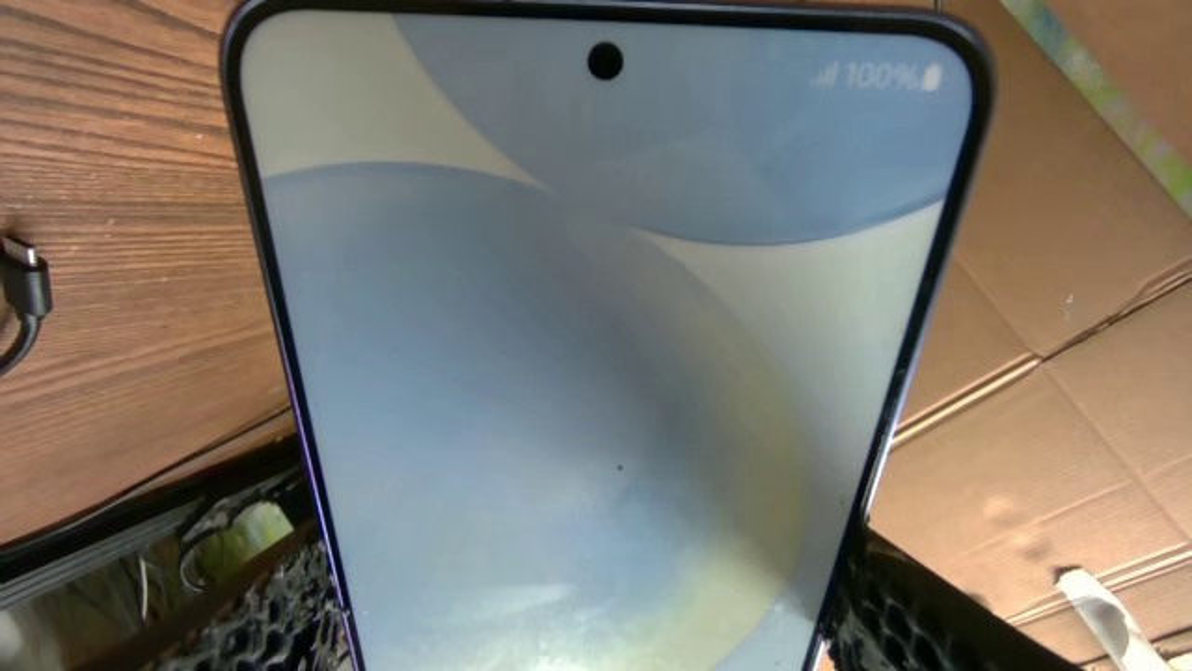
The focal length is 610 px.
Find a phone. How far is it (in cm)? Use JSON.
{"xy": [606, 202], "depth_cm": 6.3}
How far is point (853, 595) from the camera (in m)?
0.083
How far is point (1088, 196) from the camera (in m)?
0.747
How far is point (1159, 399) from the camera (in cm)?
76.2
